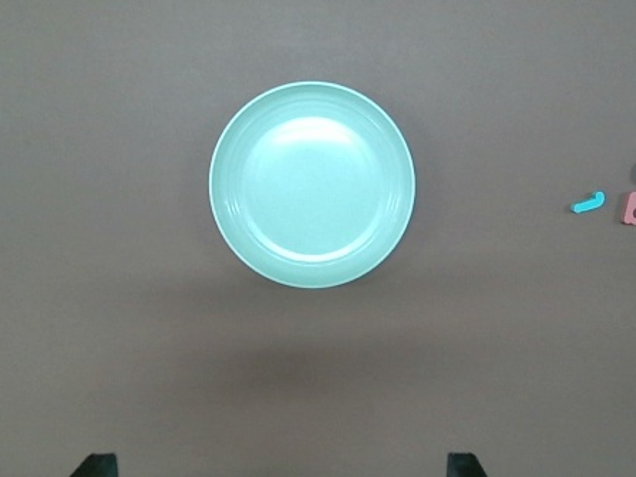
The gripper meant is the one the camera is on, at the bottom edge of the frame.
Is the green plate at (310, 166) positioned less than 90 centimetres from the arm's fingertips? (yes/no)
yes
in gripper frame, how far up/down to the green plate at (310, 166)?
up: 11.6 centimetres
